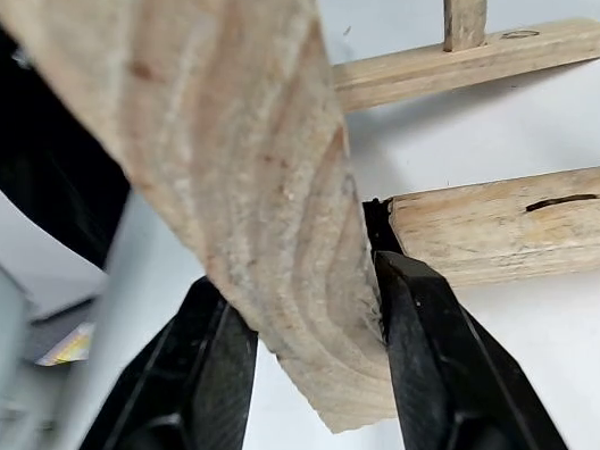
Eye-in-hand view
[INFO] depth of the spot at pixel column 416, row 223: 0.123 meters
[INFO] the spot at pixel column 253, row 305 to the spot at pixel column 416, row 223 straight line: 0.078 meters
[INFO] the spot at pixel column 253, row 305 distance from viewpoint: 0.066 meters
